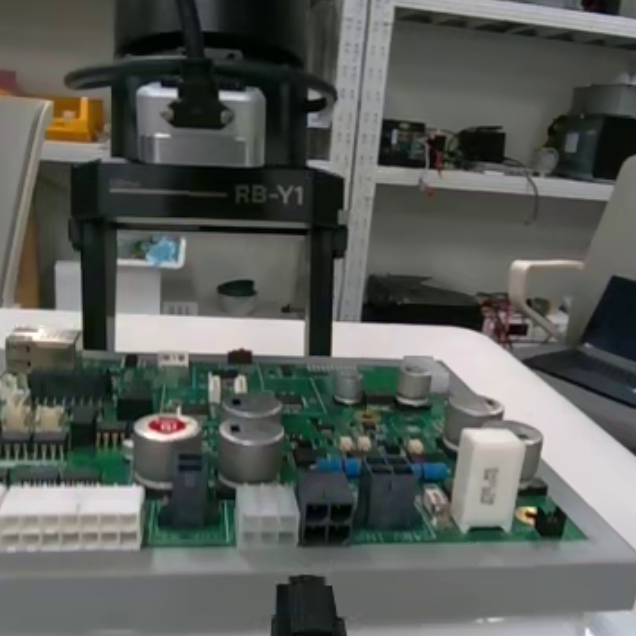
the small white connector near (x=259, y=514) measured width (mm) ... 15
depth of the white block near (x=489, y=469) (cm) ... 17.7
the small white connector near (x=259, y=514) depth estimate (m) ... 0.167
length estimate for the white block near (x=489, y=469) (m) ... 0.025
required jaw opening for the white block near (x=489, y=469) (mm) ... 16
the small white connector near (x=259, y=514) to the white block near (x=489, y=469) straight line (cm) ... 5.8
